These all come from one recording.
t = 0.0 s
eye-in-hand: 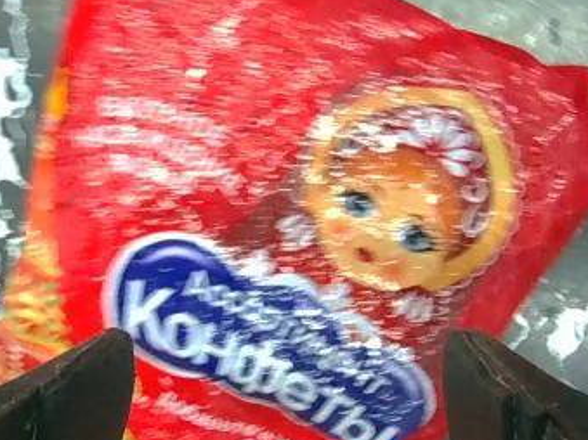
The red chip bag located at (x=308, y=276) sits eight centimetres from the gripper's fingertips.
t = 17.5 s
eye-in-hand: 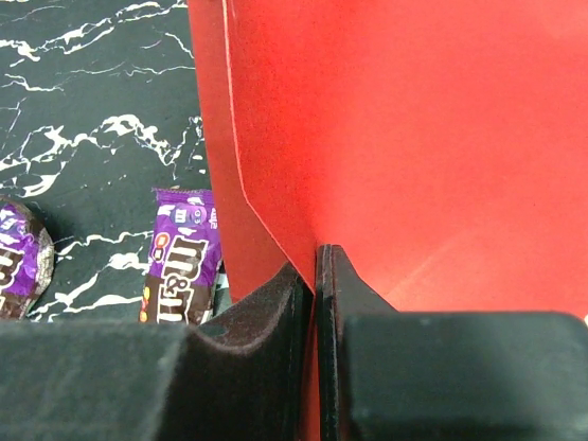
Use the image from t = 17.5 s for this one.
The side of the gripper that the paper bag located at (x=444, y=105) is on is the right.
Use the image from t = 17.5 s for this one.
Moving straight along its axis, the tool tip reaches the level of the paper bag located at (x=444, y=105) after eight centimetres.
